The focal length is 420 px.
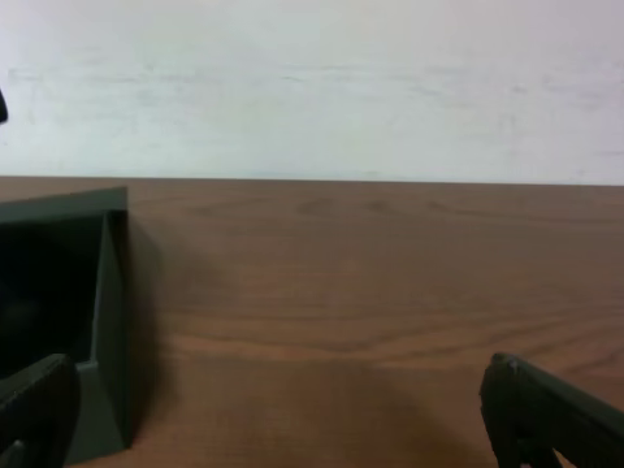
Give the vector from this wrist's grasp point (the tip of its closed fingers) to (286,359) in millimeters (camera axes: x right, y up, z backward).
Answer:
(-11, -61, -227)

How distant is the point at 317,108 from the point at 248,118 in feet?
0.314

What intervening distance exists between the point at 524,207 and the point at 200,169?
17.33 inches

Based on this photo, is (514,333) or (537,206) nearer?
(514,333)

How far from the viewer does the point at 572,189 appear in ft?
1.997

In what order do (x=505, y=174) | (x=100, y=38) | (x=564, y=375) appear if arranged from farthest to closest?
(x=505, y=174), (x=100, y=38), (x=564, y=375)

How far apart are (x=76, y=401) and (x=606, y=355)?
0.375 metres

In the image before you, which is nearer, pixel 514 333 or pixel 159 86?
pixel 514 333

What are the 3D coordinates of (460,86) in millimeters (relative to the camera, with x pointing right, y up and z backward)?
(193, 193, -566)

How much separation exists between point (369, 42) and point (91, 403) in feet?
1.646

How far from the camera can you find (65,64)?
0.542 metres

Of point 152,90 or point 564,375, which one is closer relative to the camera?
point 564,375

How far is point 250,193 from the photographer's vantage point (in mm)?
572

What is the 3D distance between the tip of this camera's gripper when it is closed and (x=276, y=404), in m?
0.209

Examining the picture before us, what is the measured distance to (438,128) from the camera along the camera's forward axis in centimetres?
59.0

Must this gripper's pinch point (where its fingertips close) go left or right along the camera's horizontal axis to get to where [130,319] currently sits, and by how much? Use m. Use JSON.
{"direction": "left", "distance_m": 0.148}

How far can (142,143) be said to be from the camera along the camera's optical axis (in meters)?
0.594

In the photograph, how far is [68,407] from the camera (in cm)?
8.9

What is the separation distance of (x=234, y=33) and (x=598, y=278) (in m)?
0.488

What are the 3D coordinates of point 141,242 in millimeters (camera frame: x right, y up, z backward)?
(-192, -9, -458)

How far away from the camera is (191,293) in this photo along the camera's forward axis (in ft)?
1.262

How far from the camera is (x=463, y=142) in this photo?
601 millimetres

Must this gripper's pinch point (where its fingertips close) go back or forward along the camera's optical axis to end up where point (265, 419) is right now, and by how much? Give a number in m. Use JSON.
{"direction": "forward", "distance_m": 0.181}

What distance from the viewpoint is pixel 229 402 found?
0.939 feet

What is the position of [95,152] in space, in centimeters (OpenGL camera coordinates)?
(-32.3, 12.1, -60.1)

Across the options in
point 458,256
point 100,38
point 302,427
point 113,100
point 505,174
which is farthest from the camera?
point 505,174

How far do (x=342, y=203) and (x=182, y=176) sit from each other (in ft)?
0.807
